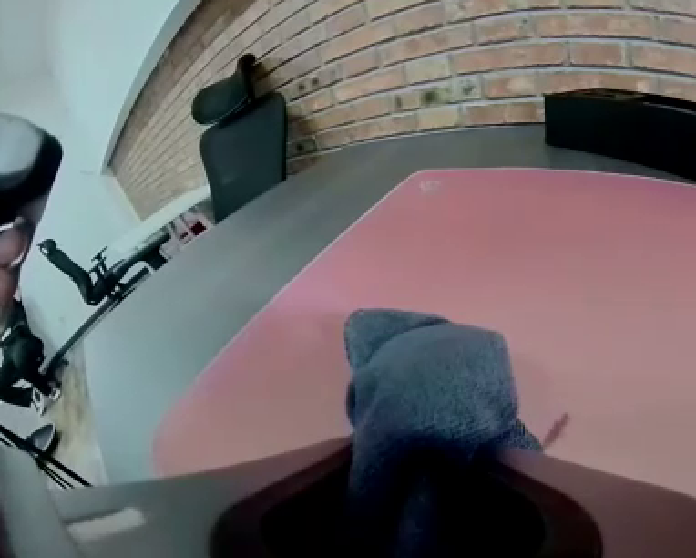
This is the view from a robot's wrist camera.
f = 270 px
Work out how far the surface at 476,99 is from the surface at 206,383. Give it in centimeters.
69.0 cm
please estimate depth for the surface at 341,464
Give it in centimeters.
7.4 cm
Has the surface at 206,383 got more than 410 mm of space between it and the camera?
no
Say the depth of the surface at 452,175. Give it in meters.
0.337 m
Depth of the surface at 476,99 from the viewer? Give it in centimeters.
51.3 cm
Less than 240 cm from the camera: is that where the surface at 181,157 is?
yes
